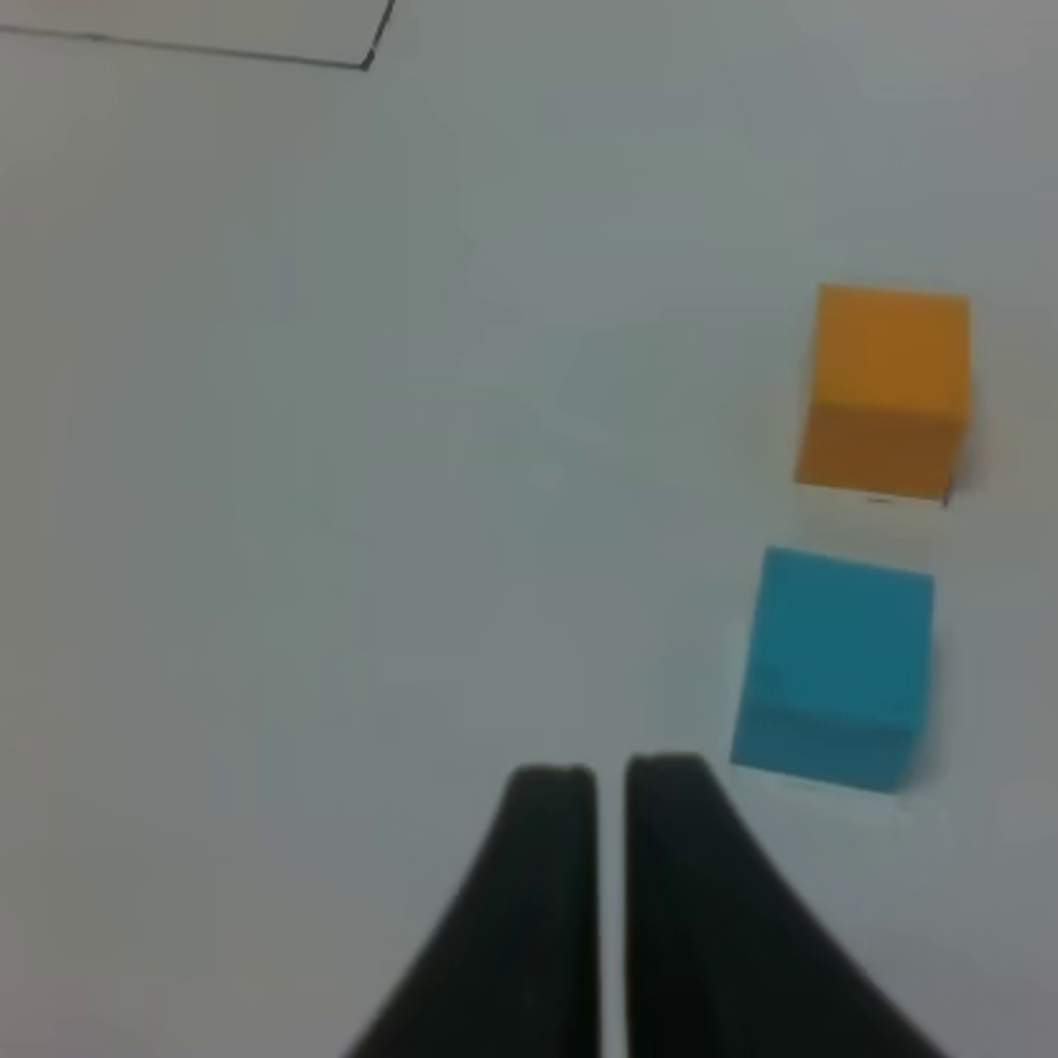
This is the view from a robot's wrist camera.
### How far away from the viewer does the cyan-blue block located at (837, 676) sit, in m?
around 0.351m

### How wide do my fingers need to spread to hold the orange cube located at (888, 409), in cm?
around 3.9cm

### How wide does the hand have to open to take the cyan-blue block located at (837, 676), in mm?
around 40mm

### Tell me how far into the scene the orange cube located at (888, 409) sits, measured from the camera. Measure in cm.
around 39.3cm

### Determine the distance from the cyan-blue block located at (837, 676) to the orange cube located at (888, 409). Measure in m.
around 0.078m

